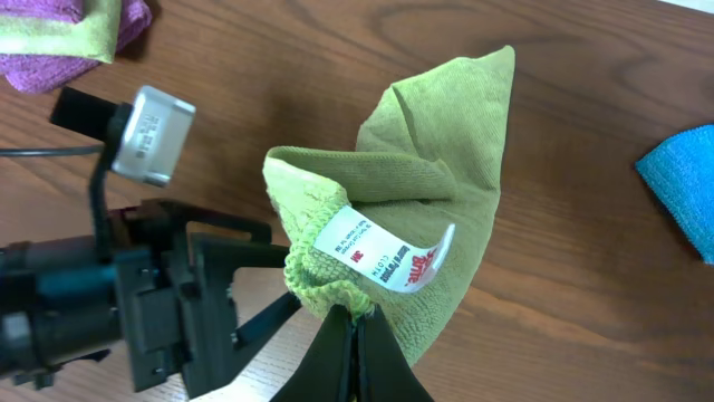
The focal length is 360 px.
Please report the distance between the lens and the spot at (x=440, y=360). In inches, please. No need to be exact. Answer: Its depth is about 12 inches.
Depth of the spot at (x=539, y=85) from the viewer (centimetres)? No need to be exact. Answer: Somewhere near 34 centimetres.
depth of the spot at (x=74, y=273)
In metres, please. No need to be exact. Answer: It's 0.16 metres away.
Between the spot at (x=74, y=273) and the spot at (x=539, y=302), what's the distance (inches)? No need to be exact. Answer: Just about 13 inches.
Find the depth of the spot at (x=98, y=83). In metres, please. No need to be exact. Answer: 0.33 metres or so.
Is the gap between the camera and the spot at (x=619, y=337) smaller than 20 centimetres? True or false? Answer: False
